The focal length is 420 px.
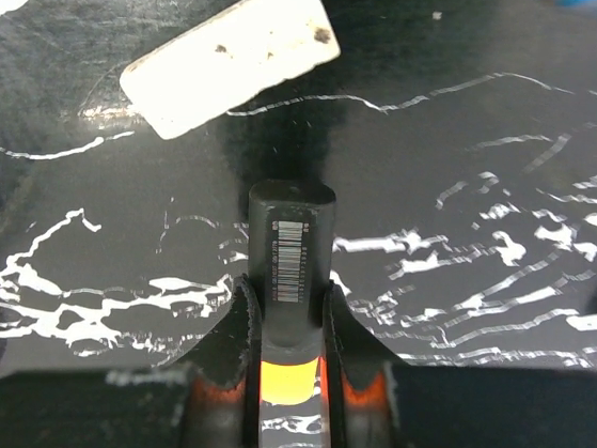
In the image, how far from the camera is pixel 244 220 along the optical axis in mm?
156

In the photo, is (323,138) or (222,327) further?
(323,138)

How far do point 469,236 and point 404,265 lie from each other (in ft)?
0.094

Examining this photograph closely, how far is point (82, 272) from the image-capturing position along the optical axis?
168 millimetres

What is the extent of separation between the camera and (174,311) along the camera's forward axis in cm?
18.9

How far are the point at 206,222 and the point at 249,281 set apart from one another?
1.40 inches

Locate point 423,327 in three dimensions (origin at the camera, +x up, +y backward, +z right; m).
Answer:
(-0.053, -0.210, 0.063)

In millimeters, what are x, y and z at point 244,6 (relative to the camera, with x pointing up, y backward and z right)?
(52, -101, -13)

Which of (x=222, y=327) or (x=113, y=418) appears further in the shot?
(x=222, y=327)

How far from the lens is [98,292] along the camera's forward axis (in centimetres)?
17.7

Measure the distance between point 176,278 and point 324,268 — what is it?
7.6cm

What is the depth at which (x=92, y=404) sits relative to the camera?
0.032 meters

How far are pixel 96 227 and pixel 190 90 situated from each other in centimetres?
7.2

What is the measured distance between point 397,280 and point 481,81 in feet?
0.295

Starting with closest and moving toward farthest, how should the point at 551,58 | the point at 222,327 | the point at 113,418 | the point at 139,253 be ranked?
the point at 113,418 < the point at 222,327 < the point at 551,58 < the point at 139,253

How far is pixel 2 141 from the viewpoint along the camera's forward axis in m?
0.129

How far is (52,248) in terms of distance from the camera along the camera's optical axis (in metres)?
0.159

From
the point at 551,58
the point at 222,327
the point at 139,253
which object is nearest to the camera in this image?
the point at 222,327

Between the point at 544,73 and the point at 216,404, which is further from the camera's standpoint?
the point at 544,73

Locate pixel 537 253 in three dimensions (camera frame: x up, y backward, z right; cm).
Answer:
(-1.3, -17.8, 10.3)

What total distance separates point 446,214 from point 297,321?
7.2 centimetres

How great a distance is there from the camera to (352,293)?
7.39 inches

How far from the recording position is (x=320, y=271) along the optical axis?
0.125 metres
